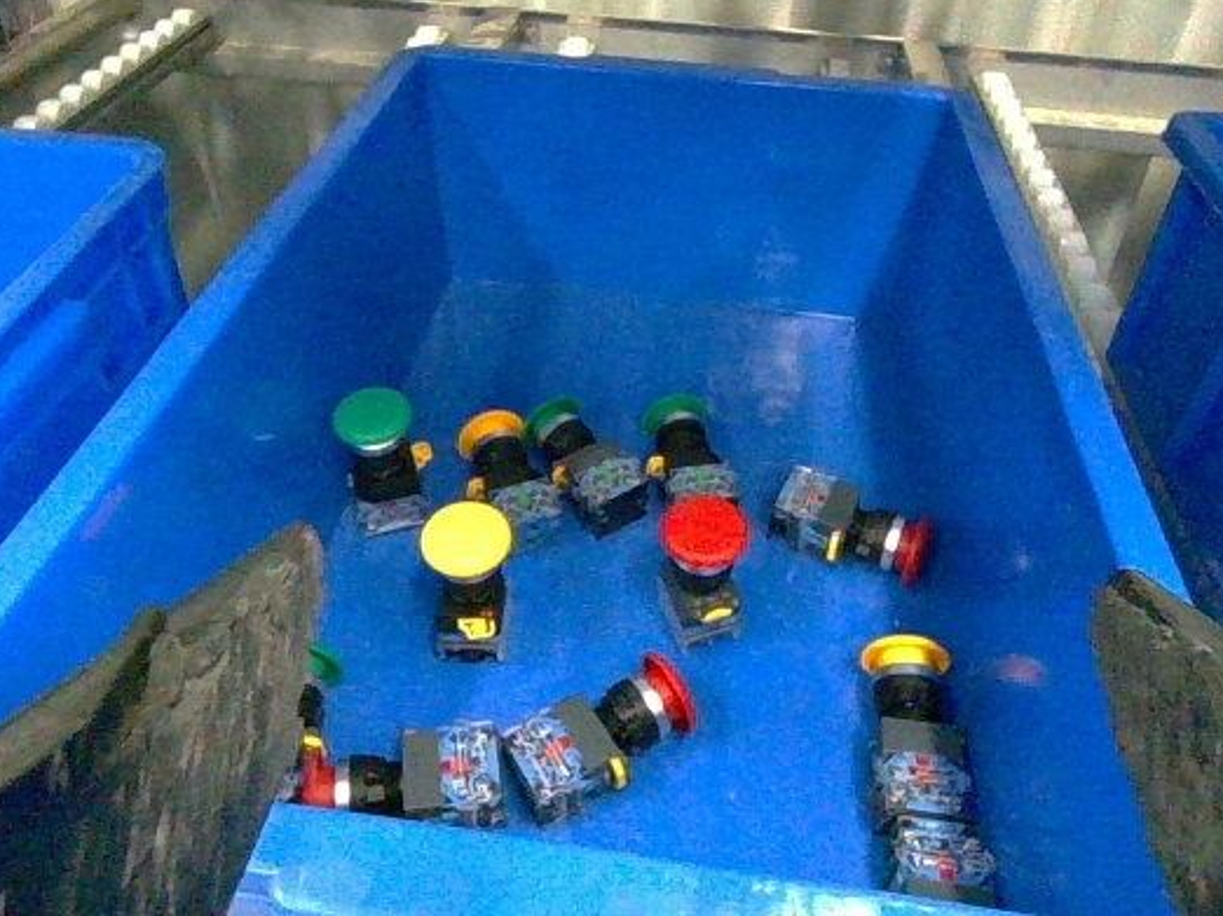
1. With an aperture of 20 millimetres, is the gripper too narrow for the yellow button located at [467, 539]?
Yes.
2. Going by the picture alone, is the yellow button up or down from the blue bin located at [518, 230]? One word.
Down.
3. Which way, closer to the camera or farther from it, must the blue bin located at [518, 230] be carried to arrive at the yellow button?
Closer.
